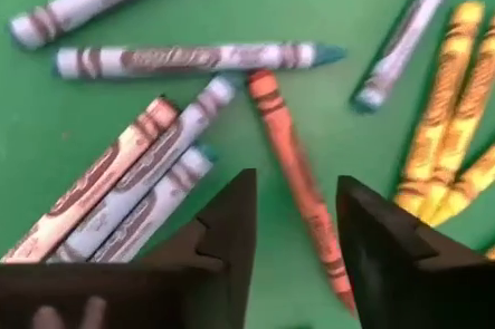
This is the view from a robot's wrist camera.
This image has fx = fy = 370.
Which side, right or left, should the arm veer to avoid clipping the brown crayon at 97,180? right
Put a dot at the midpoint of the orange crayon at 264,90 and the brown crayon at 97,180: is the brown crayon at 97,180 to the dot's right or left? left
